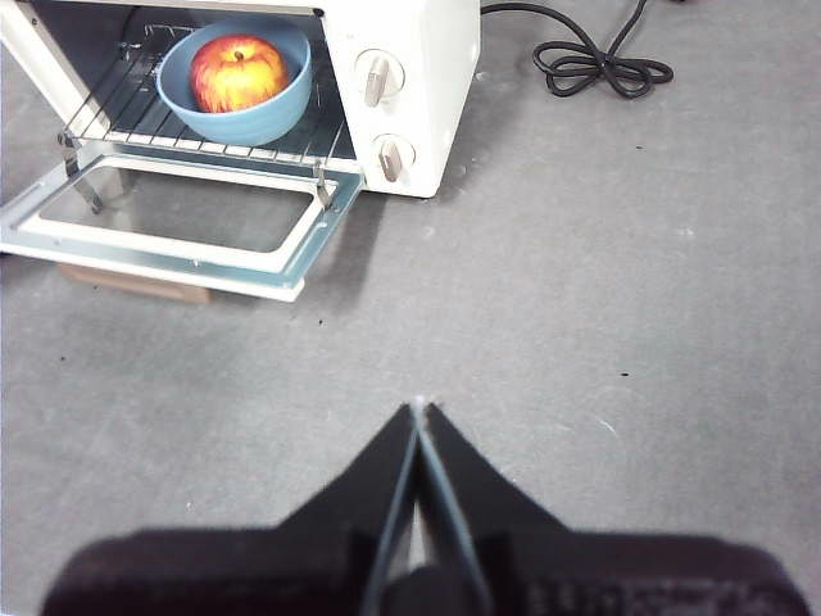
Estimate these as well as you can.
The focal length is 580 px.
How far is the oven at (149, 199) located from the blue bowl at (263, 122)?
8.8 inches

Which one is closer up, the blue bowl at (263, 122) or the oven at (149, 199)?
the blue bowl

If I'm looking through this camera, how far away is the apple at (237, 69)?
16.8 inches

